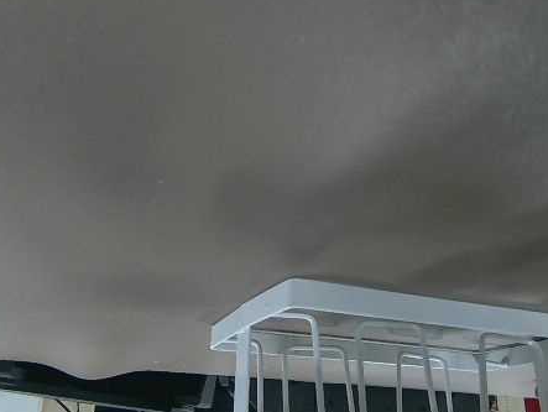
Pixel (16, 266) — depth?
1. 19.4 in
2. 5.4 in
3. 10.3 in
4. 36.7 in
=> 3. 10.3 in
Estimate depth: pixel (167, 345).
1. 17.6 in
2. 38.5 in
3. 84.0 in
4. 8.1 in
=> 1. 17.6 in
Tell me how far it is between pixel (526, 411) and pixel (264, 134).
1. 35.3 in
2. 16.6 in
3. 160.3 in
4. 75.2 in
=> 1. 35.3 in
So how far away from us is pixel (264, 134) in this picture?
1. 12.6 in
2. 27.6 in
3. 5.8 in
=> 3. 5.8 in
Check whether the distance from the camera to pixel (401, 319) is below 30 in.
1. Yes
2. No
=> 1. Yes
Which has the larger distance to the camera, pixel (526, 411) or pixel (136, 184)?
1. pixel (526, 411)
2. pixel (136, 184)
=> 1. pixel (526, 411)
